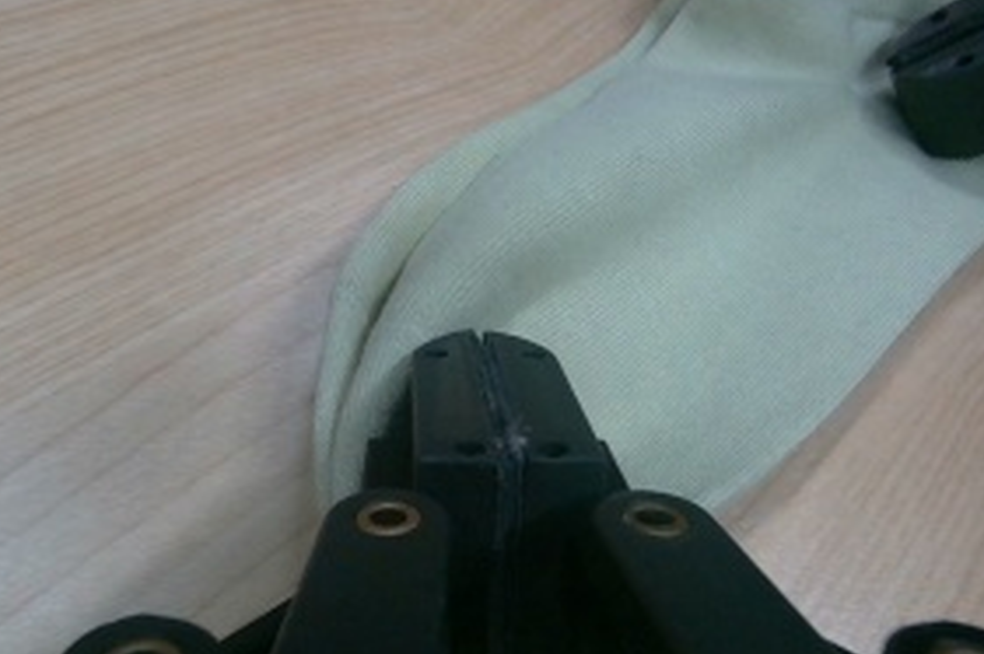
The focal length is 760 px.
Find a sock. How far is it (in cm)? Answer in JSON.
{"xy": [719, 250], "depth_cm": 12.7}
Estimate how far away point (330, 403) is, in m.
0.106
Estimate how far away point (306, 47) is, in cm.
15.1
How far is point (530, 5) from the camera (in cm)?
17.0
